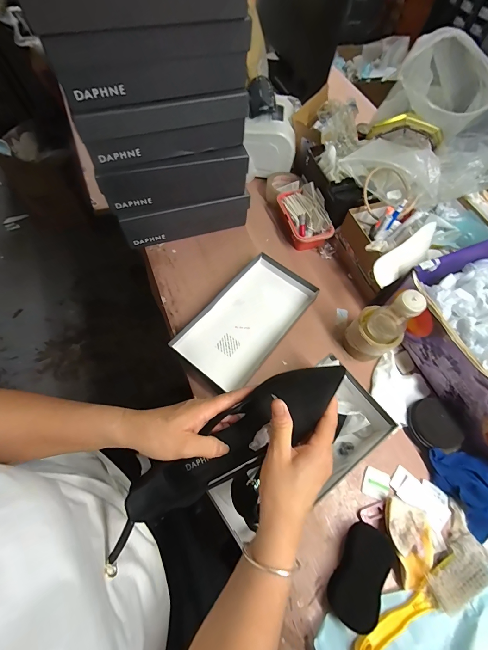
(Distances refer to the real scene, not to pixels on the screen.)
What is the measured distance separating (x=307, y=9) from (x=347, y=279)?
68.9 centimetres

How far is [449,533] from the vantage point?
0.472 m

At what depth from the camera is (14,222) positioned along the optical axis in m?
1.471

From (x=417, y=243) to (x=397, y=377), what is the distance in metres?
0.264

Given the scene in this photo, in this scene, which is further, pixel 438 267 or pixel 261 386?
pixel 438 267

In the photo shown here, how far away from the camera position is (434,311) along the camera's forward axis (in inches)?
19.79

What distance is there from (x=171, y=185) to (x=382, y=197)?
1.515ft

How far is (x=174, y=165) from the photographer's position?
0.566 m

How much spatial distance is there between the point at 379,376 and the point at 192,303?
0.419 metres

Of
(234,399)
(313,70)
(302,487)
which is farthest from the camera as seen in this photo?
(313,70)

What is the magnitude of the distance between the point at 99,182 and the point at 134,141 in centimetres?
10.1

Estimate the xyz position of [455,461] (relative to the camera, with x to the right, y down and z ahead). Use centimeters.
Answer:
(36.5, 23.5, 50.1)

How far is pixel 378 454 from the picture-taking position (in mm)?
520

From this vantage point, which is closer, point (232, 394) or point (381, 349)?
point (232, 394)

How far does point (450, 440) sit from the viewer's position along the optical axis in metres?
0.511

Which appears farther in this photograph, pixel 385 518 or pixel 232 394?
pixel 385 518

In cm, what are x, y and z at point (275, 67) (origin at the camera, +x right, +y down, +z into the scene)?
(9.8, -81.0, 91.1)

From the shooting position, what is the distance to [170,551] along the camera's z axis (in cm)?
44.1

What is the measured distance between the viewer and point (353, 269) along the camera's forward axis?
691 millimetres

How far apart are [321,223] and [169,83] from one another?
15.93 inches

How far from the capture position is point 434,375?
1.820 feet

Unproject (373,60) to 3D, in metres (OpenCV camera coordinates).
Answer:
(0.765, -1.559, 1.710)

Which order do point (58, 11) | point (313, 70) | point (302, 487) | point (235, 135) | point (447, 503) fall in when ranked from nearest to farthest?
point (302, 487) → point (58, 11) → point (447, 503) → point (235, 135) → point (313, 70)
